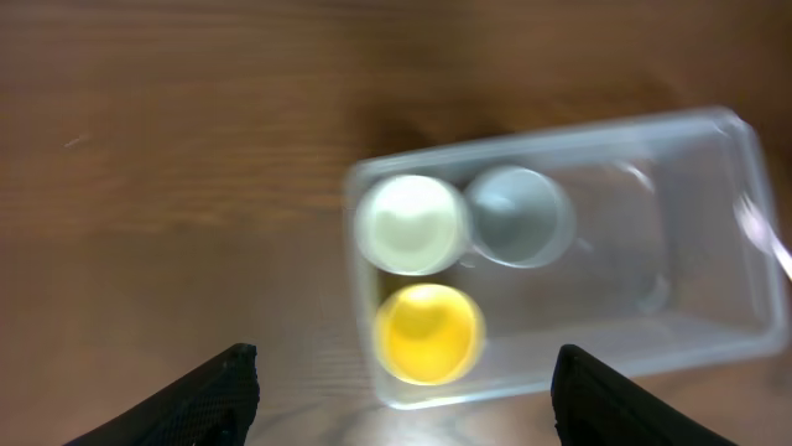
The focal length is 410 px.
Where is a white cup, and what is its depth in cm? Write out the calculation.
Location: (411, 217)
Edge pixels: (355, 224), (468, 224)
Size in the image = 468 - 355 = 113 px
True size ≈ 8.8 cm
Distance = focal length * true size / size in the image = 410 * 8.8 / 113 = 31.9 cm
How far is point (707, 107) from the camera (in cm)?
41.8
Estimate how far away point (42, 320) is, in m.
0.378
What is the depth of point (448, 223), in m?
0.322
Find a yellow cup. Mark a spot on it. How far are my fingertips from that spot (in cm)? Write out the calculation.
Where the fingertips would meet: pixel (402, 370), depth ≈ 9.5 cm
Yellow cup: pixel (430, 321), depth ≈ 32.1 cm
Forward = object depth - fingertip depth = 32.1 - 9.5 = 22.6 cm
Right of the fingertips ≈ 1.9 cm
Down from the fingertips ≈ 4.1 cm
Distance = sqrt(forward^2 + right^2 + down^2) = sqrt(22.6^2 + 1.9^2 + 4.1^2) = 23.0 cm
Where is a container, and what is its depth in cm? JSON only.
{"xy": [658, 292], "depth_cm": 40.7}
